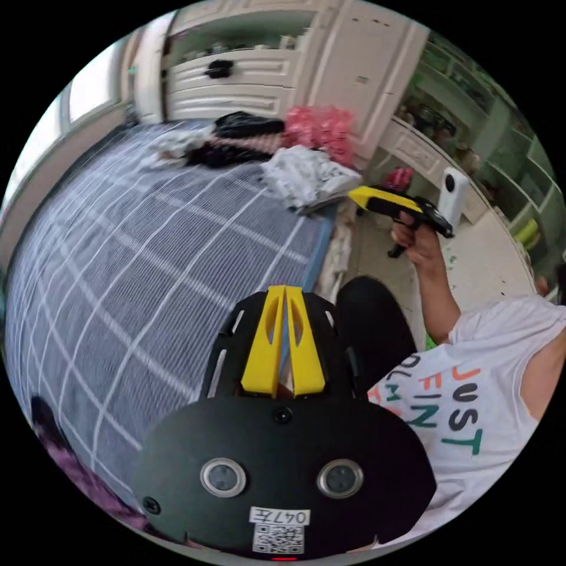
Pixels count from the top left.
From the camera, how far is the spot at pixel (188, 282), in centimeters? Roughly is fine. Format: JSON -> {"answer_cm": 21}
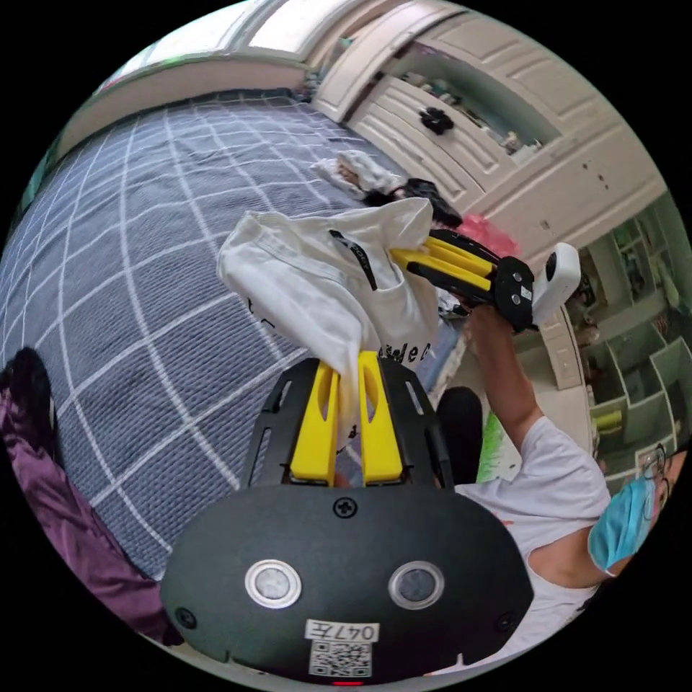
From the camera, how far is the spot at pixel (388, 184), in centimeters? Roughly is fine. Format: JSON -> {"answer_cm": 62}
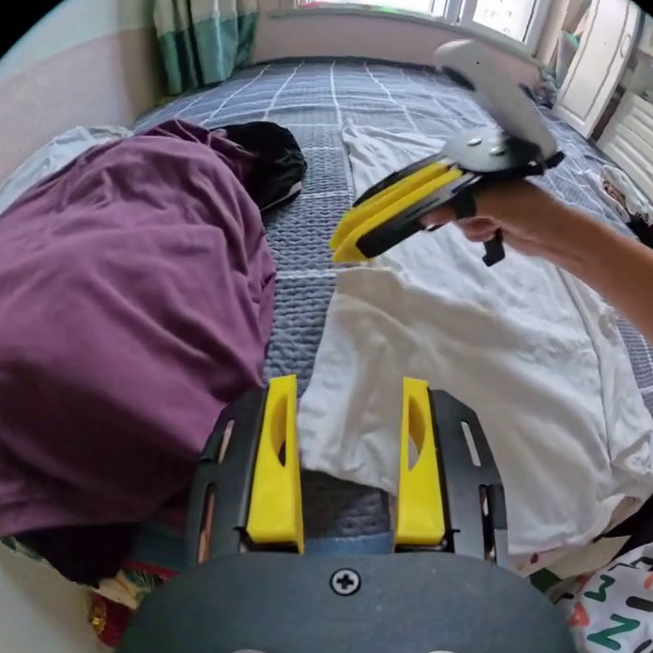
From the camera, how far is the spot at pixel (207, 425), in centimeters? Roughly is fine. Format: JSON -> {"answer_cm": 15}
